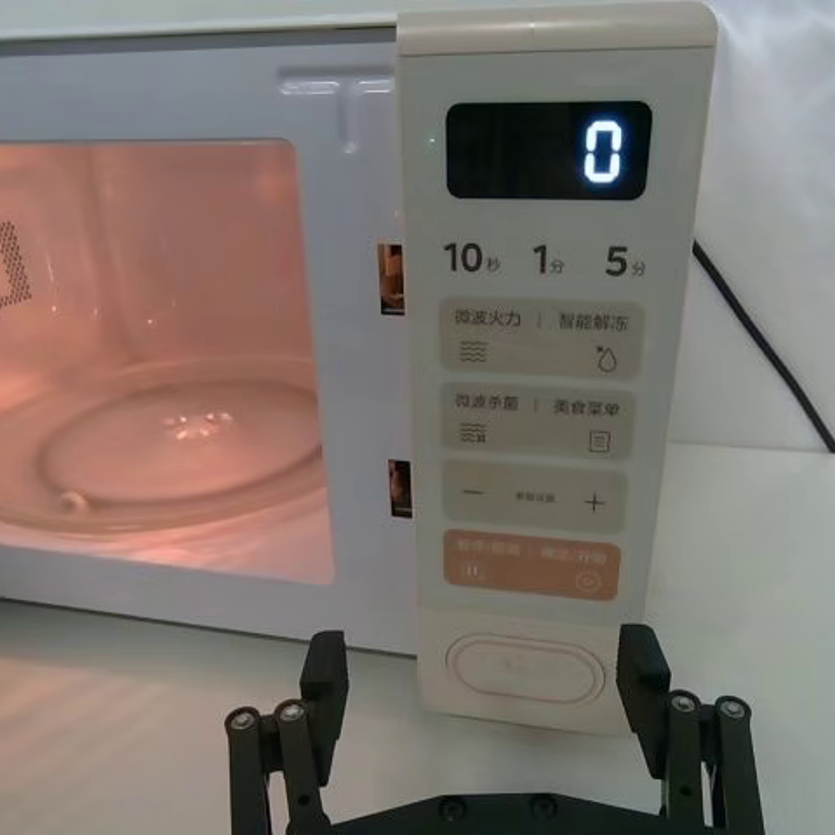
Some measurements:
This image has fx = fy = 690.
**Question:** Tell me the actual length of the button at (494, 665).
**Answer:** 5.6 cm

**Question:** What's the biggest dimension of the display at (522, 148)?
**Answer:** 5.1 cm

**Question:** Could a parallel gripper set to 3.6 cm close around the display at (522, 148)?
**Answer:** yes

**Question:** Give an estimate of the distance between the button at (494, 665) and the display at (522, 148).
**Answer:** 17.4 cm

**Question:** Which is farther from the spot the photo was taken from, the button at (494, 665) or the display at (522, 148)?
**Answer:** the button

